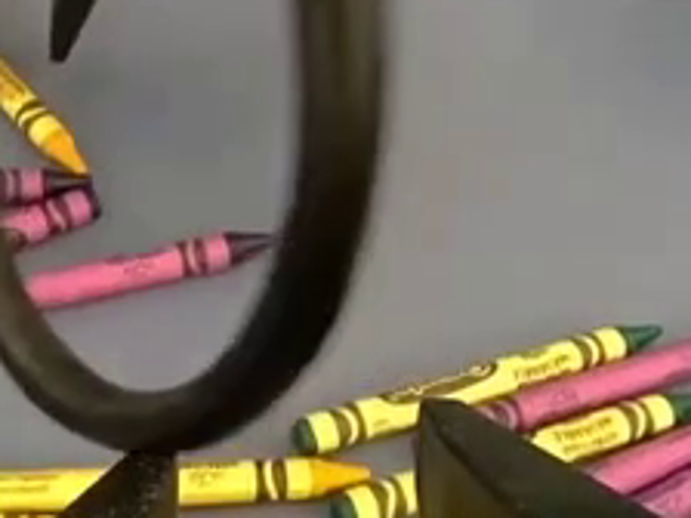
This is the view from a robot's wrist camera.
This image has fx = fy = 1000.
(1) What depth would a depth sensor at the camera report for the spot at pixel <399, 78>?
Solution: Approx. 28.6 cm
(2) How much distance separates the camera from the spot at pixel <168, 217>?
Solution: Approx. 24.3 cm
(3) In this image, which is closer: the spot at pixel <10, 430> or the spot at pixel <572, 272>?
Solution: The spot at pixel <10, 430>
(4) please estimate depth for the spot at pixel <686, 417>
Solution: Approx. 23.7 cm
